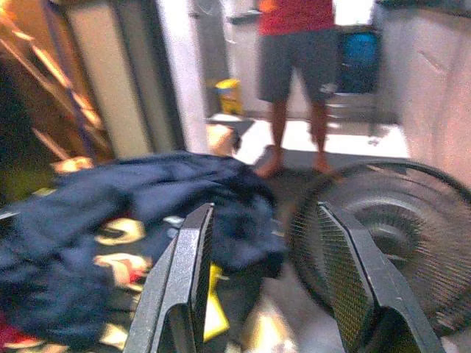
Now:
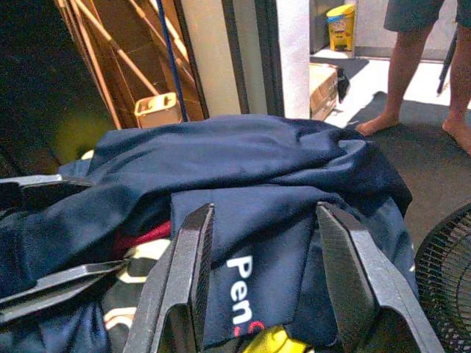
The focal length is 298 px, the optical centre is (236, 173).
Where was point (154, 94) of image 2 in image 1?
[62, 159]
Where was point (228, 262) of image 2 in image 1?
[168, 225]
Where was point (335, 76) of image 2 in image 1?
[229, 134]
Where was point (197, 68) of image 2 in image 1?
[107, 132]
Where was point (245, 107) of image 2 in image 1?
hidden
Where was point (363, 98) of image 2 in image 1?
[255, 150]
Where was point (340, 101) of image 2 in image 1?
[235, 153]
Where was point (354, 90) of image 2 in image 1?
[246, 144]
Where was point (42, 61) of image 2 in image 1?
out of view
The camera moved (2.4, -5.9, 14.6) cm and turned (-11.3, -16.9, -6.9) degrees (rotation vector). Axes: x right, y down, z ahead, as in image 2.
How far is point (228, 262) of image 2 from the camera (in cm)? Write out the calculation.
Same point in image 1: (168, 225)
Lens distortion: small
Without the rotation = (168, 225) rotated by (11.3, 16.9, 6.9) degrees = (255, 162)
Shift in y = 162 − 262 = -100 px
Pixels from centre = 162 − 173 = -11 px
Depth = (focal length × move down − pixels from centre × move ahead) / shift = (298 × (-5.9) − (-11) × 14.6) / (-100) = (-1758.2 − (-160.6)) / (-100) = -1597.6 / (-100) = 16.0 cm
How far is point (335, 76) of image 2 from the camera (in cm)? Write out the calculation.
Same point in image 1: (229, 134)
Lens distortion: small
Without the rotation = (229, 134) rotated by (11.3, 16.9, 6.9) degrees = (330, 74)
Shift in x = 330 − 335 = -5 px, too small to triangulate
Depth by eye ≈ 120.6 cm
